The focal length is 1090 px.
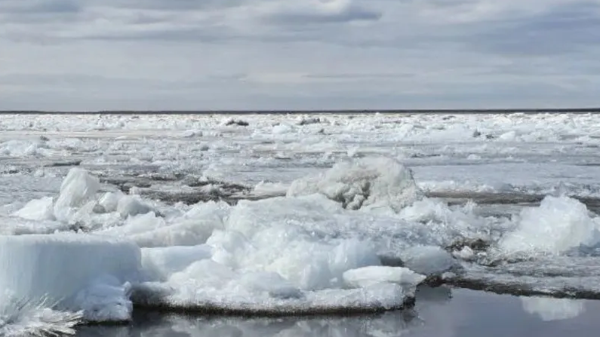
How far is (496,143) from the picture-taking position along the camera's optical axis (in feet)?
121

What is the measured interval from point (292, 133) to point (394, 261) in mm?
35997

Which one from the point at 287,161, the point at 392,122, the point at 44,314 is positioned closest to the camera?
the point at 44,314

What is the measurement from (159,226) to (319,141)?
2749 cm

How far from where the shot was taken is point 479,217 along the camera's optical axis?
13765mm

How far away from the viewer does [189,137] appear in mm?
43729

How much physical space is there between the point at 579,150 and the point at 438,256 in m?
23.9

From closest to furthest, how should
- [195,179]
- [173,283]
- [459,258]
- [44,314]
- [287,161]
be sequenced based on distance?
[44,314]
[173,283]
[459,258]
[195,179]
[287,161]

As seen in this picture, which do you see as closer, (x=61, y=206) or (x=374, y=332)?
(x=374, y=332)

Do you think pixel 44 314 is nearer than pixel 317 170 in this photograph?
Yes

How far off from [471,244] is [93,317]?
5186 mm

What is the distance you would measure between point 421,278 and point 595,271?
1890mm

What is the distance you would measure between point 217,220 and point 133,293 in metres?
2.50

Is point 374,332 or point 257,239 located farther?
point 257,239

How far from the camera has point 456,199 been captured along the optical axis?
16761 mm

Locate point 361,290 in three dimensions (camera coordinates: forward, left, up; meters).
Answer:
(8.82, -0.48, -0.97)

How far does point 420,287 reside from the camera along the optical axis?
9732 mm

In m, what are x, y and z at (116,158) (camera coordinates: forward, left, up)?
(27.80, 4.72, 0.24)

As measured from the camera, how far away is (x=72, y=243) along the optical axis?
314 inches

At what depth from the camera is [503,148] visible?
113 feet

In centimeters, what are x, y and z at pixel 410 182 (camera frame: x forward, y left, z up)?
(1457, -143, -17)

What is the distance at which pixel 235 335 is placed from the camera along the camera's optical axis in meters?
7.72

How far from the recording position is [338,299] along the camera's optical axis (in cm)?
861
